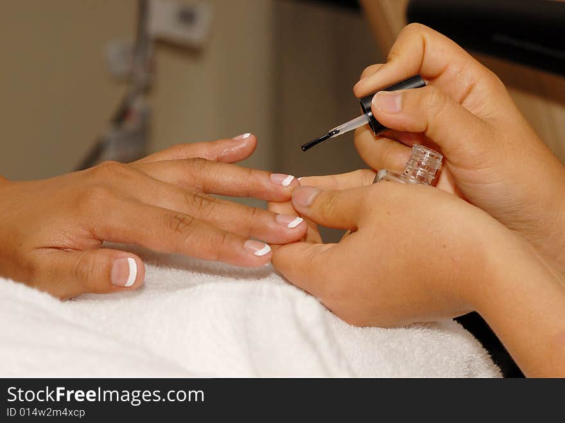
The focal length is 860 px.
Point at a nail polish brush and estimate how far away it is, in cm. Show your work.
Pixel: (367, 113)
Endpoints: (303, 151), (421, 77)
Size in pixels = √((421 − 303)² + (151 − 77)²) = 139 px
Actual size ≈ 6.2 cm
Depth = focal length × actual size / size in pixels = 860 × 6.2 / 139 = 38.4 cm
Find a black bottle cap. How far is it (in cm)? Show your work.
Pixel: (391, 88)
Endpoints: (367, 119), (419, 75)
Size in pixels = √((419 − 367)² + (119 − 75)²) = 68 px
Actual size ≈ 3.0 cm
Depth = focal length × actual size / size in pixels = 860 × 3.0 / 68 = 37.9 cm
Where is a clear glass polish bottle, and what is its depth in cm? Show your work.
Pixel: (415, 167)
Endpoints: (373, 183), (443, 156)
Size in pixels = √((443 − 373)² + (183 − 156)²) = 75 px
Actual size ≈ 3.3 cm
Depth = focal length × actual size / size in pixels = 860 × 3.3 / 75 = 37.8 cm
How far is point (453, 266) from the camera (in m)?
0.326
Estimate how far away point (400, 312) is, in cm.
34.3
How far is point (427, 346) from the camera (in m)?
0.357
